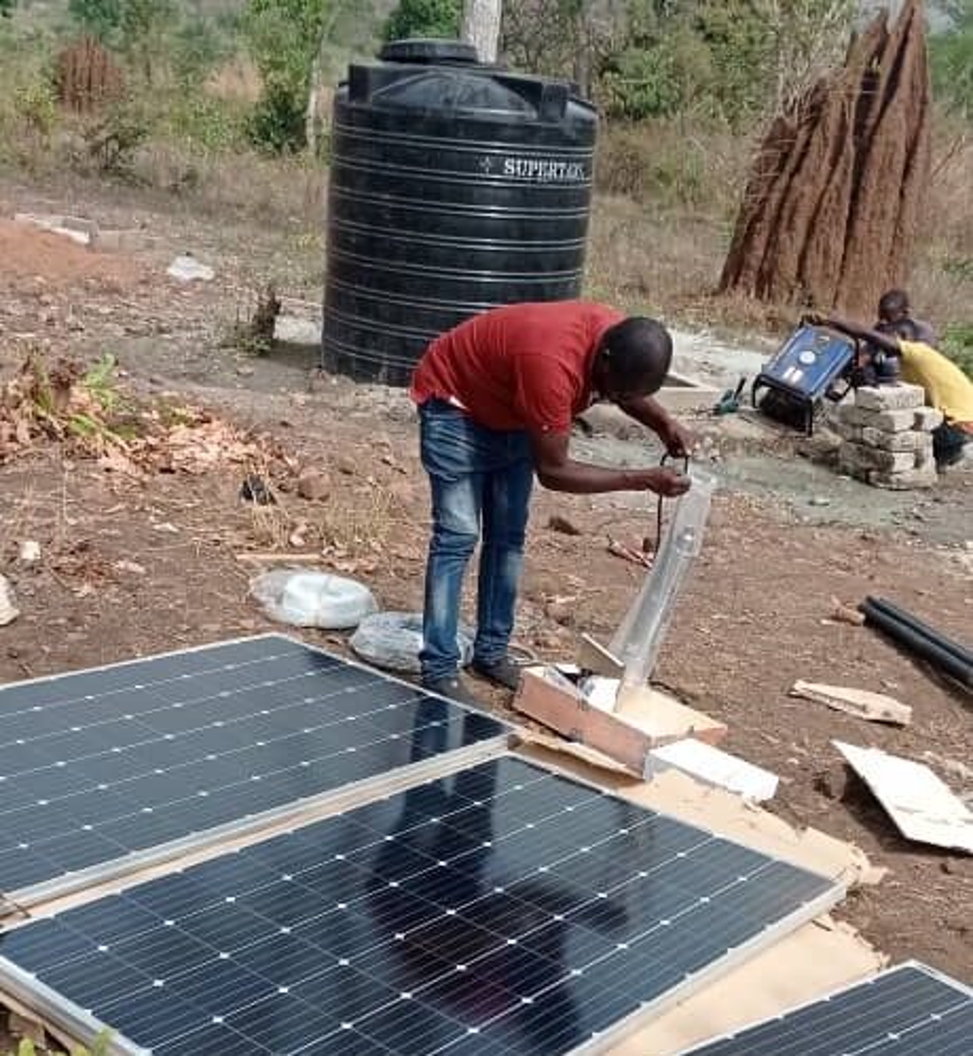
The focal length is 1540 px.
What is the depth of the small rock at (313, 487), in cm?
712.5
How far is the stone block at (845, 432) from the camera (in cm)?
988.3
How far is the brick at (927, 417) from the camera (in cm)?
969.5
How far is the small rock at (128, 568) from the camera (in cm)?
612.3
